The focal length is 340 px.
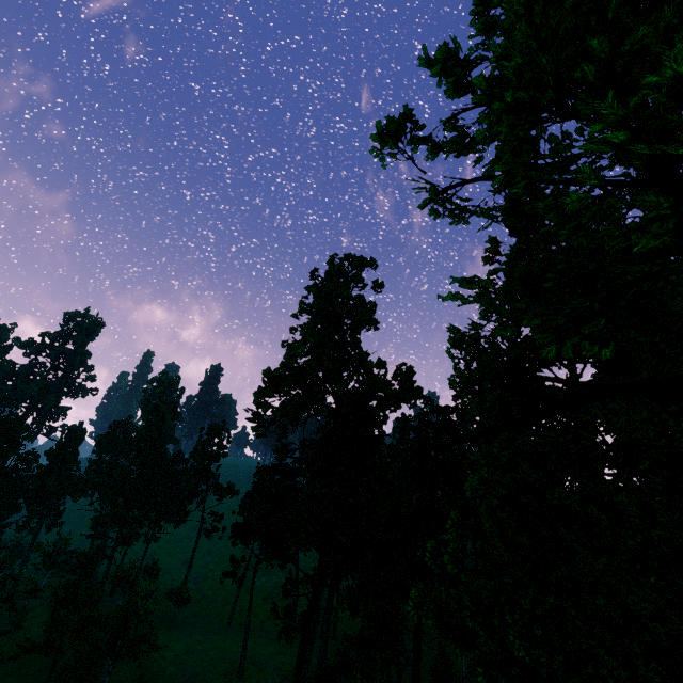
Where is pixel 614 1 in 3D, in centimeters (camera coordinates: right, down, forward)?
(332, -414, 416)

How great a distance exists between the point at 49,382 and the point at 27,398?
24.8 ft

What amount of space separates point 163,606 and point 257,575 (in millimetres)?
18306

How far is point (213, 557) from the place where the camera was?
2980 inches

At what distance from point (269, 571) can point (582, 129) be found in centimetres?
8472

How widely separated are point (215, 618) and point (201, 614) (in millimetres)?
2539

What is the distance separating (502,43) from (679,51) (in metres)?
4.51

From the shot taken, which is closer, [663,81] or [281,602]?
[663,81]

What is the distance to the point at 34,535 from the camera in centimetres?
6175

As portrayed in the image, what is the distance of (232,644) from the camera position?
1875 inches

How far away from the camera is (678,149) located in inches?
121

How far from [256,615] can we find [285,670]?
18548mm

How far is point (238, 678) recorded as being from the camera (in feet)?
130

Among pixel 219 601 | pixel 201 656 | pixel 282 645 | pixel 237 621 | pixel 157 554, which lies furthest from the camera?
pixel 157 554

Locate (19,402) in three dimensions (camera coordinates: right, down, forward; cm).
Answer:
(-7273, 1387, 7719)

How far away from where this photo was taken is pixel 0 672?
41000mm

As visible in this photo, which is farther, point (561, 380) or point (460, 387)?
point (460, 387)

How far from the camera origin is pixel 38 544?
59.6m

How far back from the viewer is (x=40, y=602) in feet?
183

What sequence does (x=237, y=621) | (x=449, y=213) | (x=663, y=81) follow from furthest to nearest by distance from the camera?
(x=237, y=621), (x=449, y=213), (x=663, y=81)

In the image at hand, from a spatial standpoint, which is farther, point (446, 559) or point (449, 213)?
point (449, 213)

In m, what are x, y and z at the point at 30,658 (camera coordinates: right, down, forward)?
(-39.17, 39.98, 43.00)

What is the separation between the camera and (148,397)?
79.0m
